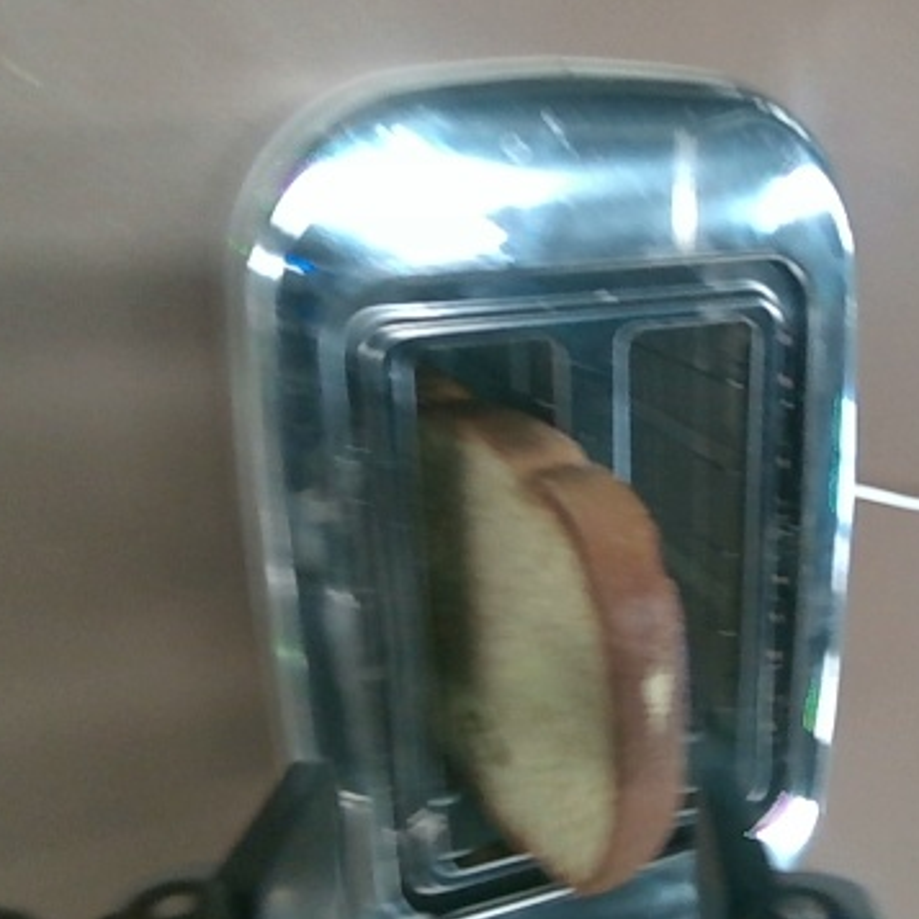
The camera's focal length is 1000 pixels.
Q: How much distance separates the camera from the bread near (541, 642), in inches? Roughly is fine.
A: 9 in
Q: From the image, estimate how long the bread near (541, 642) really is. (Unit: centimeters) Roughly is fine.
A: 11 cm
